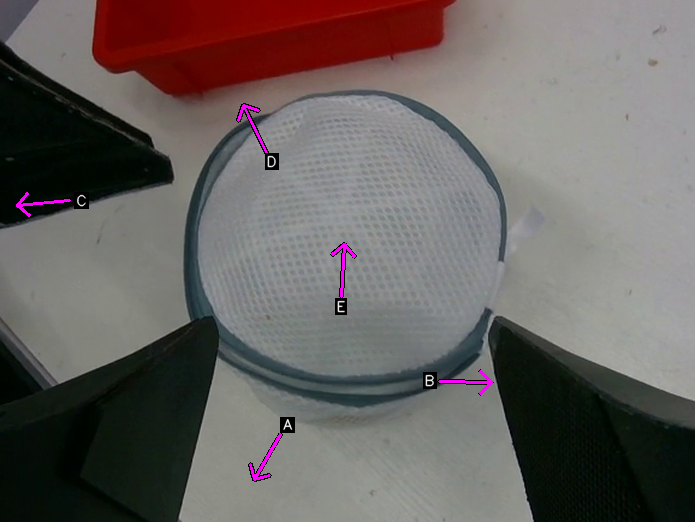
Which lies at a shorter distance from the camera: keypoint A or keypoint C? keypoint C
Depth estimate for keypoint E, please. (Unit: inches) 9
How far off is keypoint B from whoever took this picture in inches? 13
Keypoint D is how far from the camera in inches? 17
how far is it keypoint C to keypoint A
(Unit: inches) 10
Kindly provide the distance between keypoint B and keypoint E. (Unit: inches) 7
